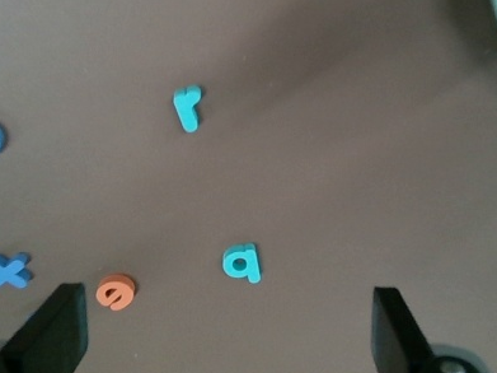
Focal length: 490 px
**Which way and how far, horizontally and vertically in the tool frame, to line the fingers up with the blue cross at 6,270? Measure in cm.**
It's 16.3 centimeters to the left and 6.1 centimeters down in the gripper's frame.

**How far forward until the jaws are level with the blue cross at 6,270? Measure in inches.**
About 6.4 inches along the axis.

